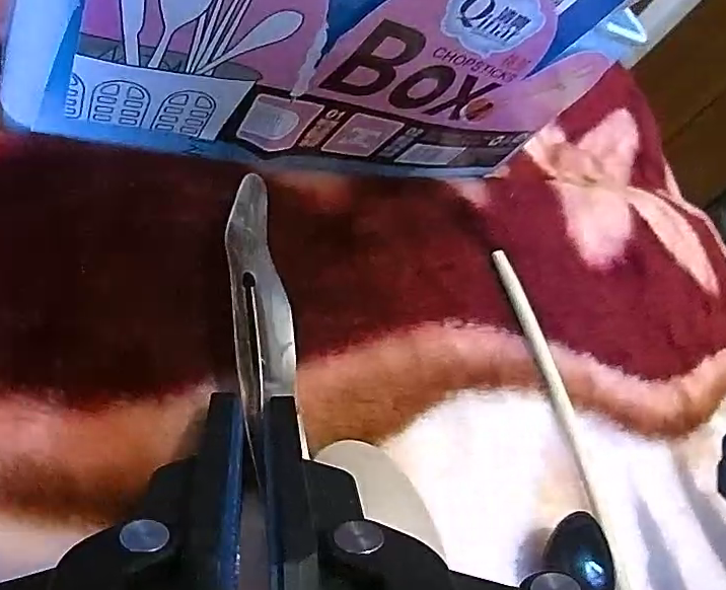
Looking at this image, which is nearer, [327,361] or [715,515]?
[327,361]

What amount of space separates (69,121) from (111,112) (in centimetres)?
1.1

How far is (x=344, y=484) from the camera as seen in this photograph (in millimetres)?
101

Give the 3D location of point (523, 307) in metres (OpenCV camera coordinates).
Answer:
(0.052, 0.005, 0.198)

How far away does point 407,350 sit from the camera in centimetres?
16.7

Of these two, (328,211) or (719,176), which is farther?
(719,176)

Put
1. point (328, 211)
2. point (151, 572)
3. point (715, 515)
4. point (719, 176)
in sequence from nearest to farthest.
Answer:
point (151, 572), point (328, 211), point (715, 515), point (719, 176)

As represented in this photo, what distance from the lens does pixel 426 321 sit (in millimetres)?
176

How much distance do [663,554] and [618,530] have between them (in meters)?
0.030

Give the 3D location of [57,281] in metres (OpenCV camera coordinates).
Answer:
(-0.064, -0.002, 0.121)

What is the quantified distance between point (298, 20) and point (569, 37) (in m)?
0.077

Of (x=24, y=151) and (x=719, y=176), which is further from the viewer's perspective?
(x=719, y=176)

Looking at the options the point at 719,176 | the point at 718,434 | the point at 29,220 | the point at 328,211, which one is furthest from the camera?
the point at 719,176

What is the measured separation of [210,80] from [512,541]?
5.56 inches

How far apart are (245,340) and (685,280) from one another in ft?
0.812

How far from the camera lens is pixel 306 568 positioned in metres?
0.079

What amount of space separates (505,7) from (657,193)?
0.256m

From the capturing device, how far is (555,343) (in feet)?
0.671

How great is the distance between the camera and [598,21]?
0.489ft

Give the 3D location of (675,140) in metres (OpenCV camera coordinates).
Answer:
(0.646, -0.295, 1.133)

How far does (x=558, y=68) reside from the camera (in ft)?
0.565

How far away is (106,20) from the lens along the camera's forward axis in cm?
11.2

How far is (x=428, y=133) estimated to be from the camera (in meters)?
0.183
